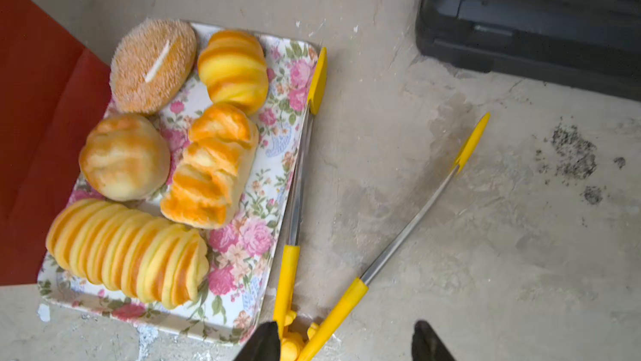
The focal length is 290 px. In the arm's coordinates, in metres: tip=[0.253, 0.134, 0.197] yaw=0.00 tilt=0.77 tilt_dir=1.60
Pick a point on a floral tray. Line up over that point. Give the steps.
Floral tray: pixel (218, 318)
Where the gripper would land: (347, 297)
Error right in the picture ≈ -0.121 m
Error up in the picture ≈ -0.020 m
Picture right, in the arm's axes = (cos(yaw), sin(yaw)) = (cos(0.00), sin(0.00)) = (1.000, 0.000)
Picture up, in the arm's axes = (-sin(yaw), cos(yaw)) = (0.000, 1.000)
Move = error right × picture right + error up × picture up = -0.121 × (1.000, 0.000) + (-0.020) × (0.000, 1.000) = (-0.121, -0.020) m
Target = tip + move = (0.253, 0.134) + (-0.121, -0.020) = (0.132, 0.114) m
Distance to move = √((-0.121)² + (-0.020)²) = 0.123 m
Lined up already (within 0.02 m)? 0.123 ≥ 0.02, so no
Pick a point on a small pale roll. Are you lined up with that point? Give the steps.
Small pale roll: pixel (155, 53)
Where the gripper would land: (347, 297)
Error right in the picture ≈ -0.196 m
Error up in the picture ≈ 0.215 m
Picture right, in the arm's axes = (cos(yaw), sin(yaw)) = (cos(0.00), sin(0.00)) = (1.000, 0.000)
Picture up, in the arm's axes = (-sin(yaw), cos(yaw)) = (0.000, 1.000)
Move = error right × picture right + error up × picture up = -0.196 × (1.000, 0.000) + 0.215 × (0.000, 1.000) = (-0.196, 0.215) m
Target = tip + move = (0.253, 0.134) + (-0.196, 0.215) = (0.057, 0.349) m
Distance to move = √((-0.196)² + 0.215²) = 0.291 m
Lined up (within 0.02 m)? 0.291 ≥ 0.02, so no
